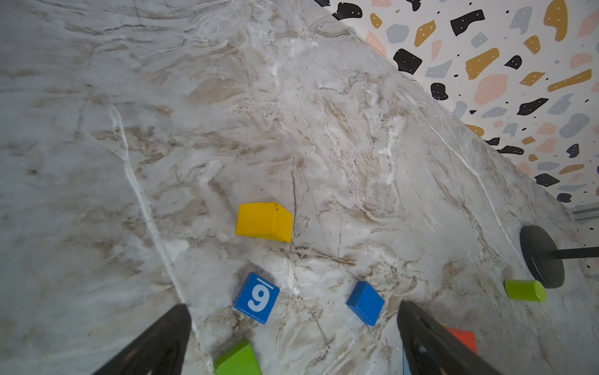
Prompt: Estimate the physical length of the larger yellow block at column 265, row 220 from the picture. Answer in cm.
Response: About 5.6 centimetres, I think.

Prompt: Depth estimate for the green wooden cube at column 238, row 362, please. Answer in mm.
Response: Its depth is about 164 millimetres.

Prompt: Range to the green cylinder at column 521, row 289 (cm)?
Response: I'd estimate 33.6 centimetres.

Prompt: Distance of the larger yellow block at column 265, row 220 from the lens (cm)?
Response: 19.6 centimetres.

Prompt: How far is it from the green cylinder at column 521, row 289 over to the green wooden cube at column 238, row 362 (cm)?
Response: ~44.1 centimetres

